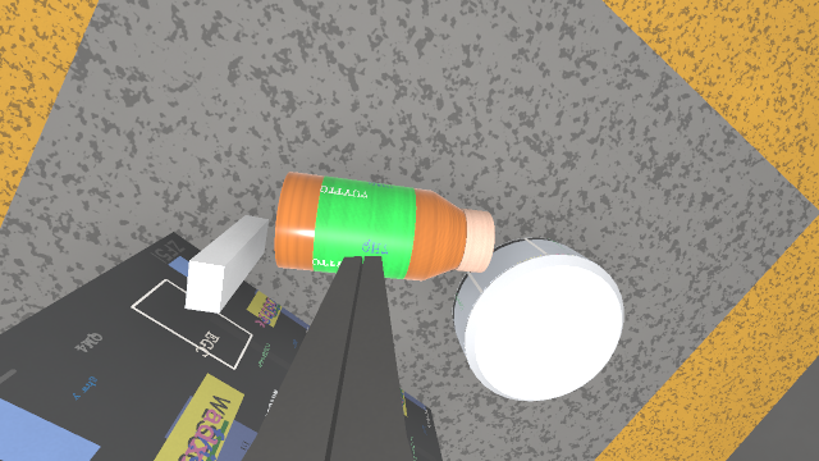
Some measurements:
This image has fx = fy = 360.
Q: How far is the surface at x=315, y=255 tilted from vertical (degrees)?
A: 67 degrees
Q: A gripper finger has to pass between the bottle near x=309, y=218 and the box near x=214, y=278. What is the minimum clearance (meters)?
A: 0.012 m
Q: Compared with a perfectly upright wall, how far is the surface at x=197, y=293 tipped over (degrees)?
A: 90 degrees
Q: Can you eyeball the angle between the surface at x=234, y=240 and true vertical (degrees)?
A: 0 degrees
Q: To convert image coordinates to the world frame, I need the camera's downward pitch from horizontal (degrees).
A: 72 degrees
